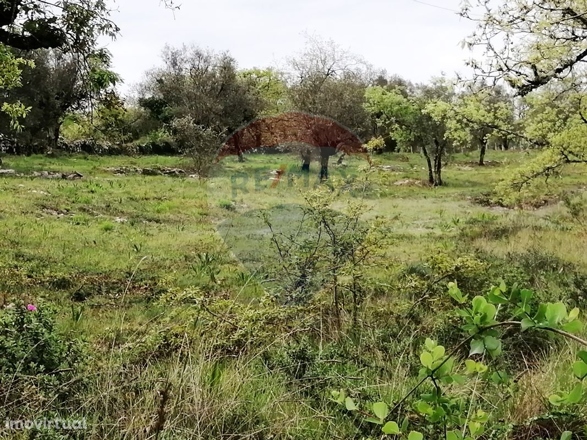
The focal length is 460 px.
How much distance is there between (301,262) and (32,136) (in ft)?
87.8

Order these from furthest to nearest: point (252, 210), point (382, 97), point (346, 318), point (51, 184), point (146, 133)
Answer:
point (146, 133)
point (382, 97)
point (51, 184)
point (252, 210)
point (346, 318)

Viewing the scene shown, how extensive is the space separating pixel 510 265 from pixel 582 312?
1591 millimetres

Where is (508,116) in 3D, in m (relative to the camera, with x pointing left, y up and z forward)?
(-5.57, 2.69, 11.91)

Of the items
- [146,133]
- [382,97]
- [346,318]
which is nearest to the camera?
[346,318]

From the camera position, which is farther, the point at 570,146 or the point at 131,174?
the point at 131,174

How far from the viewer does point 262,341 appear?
3545 mm

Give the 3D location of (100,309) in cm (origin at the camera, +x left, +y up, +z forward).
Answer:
(218, -101, 518)

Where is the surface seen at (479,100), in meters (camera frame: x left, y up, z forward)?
(-3.64, 2.33, 8.95)

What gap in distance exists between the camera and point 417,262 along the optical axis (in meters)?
7.88

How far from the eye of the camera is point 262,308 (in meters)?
4.11

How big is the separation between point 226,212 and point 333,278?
10437 millimetres

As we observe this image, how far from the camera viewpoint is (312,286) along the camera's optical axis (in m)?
4.22

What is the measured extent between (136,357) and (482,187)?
82.6 ft

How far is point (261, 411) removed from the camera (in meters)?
2.46

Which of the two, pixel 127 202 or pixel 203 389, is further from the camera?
pixel 127 202

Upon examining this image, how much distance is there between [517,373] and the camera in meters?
3.33

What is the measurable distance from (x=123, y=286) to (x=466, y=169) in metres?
31.6

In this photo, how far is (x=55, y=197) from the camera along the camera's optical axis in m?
13.5

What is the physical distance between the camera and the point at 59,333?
3.66 metres

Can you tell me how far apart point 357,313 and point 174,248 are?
558cm

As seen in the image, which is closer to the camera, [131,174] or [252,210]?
[252,210]

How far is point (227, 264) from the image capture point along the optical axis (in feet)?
26.4
